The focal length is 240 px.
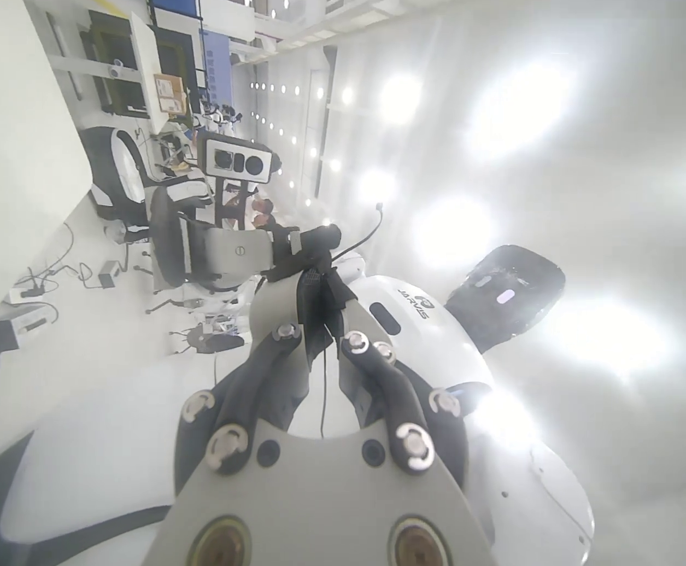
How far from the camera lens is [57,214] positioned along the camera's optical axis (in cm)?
38.4

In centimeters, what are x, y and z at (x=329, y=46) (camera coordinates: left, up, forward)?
(31.8, 503.0, 508.8)

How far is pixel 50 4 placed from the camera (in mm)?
1435

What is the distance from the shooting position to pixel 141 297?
2.537 metres

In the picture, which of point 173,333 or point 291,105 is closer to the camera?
point 173,333

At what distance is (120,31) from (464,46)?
375.9cm

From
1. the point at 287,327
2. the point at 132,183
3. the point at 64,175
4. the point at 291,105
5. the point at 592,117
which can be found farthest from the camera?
the point at 291,105

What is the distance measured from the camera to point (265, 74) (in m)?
6.247

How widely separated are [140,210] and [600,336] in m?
4.498

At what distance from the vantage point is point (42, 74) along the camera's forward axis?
39.5 centimetres

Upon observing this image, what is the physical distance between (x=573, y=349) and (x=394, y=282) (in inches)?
136.84

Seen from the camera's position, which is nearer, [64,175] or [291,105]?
[64,175]

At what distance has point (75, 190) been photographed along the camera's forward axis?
44.4 cm

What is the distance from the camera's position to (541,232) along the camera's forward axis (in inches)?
113.88

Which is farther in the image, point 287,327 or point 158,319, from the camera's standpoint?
point 158,319

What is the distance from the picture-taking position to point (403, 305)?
1.321ft

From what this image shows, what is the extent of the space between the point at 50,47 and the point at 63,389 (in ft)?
6.985

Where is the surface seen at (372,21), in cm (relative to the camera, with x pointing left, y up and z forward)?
(-49.3, 457.8, 423.8)

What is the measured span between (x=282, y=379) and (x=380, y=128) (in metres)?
5.317

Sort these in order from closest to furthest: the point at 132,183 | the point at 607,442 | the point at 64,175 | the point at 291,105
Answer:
the point at 64,175, the point at 132,183, the point at 607,442, the point at 291,105

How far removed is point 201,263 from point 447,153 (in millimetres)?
4223

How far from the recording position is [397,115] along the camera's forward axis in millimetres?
4189

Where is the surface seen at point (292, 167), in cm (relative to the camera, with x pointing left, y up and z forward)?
(138.6, 311.8, 641.8)
